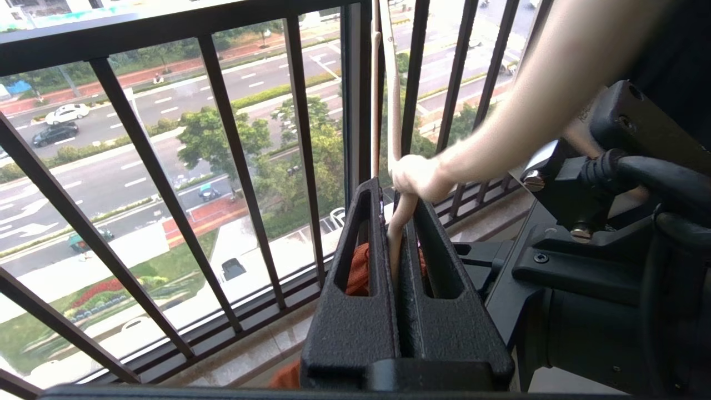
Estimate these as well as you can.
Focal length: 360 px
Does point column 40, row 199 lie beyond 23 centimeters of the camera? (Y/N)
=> Y.
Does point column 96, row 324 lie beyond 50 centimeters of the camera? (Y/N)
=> Y.
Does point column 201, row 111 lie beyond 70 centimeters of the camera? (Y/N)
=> N.
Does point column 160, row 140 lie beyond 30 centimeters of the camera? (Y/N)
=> Y.
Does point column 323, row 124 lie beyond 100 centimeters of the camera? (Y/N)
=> N.
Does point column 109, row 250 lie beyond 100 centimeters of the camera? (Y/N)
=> N.
